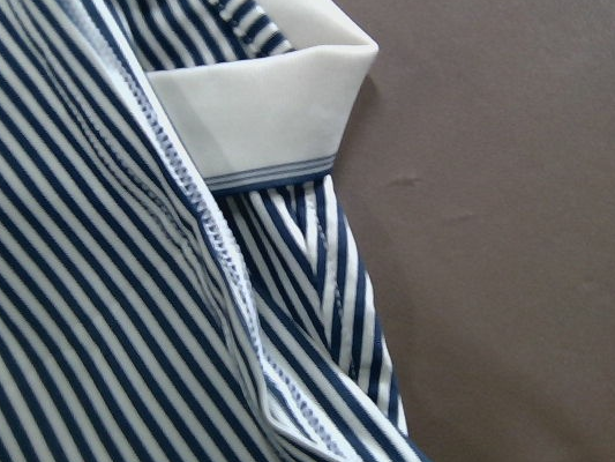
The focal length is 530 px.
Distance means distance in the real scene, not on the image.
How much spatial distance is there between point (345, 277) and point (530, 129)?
0.242 feet

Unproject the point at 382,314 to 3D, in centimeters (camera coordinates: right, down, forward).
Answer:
(2.2, 2.5, 15.8)

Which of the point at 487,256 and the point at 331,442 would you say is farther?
the point at 487,256

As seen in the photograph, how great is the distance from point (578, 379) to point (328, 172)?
0.307 ft

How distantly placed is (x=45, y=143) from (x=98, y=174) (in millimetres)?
20

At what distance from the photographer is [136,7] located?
16.8 centimetres

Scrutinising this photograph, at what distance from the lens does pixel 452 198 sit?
0.16 metres

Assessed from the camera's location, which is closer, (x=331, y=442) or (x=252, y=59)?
(x=331, y=442)

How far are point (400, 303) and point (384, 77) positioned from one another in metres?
0.07

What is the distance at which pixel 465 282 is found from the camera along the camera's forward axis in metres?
0.16

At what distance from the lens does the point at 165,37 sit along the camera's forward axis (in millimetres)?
167

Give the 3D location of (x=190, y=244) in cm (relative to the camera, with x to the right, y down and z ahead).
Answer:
(-3.3, 0.4, 15.3)

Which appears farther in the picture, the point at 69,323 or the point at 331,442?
the point at 69,323

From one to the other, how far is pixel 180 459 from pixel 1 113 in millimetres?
117

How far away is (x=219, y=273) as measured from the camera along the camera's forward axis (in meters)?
0.14

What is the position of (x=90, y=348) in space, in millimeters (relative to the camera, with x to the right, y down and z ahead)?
(-63, 34, 155)

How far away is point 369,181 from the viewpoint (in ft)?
0.54

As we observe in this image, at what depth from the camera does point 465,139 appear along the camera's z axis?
164mm

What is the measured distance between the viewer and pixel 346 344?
0.491 ft

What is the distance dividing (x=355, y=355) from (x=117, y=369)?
2.69 inches

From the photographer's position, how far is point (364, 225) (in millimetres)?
163
